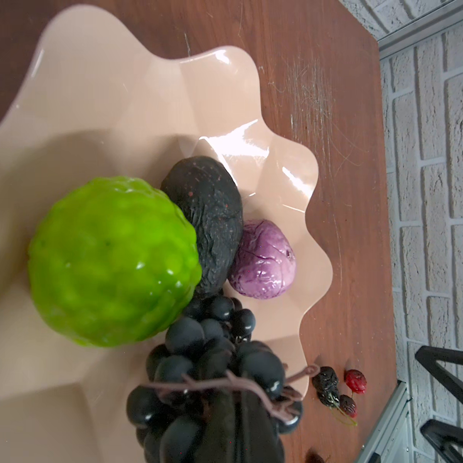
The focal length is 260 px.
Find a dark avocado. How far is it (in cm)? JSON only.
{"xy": [197, 185], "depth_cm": 15.7}
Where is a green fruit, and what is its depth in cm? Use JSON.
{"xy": [115, 269], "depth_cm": 9.6}
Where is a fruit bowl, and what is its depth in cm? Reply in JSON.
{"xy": [112, 110], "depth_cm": 13.7}
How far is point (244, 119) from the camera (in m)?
0.22
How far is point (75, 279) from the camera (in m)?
0.09
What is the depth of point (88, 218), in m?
0.10
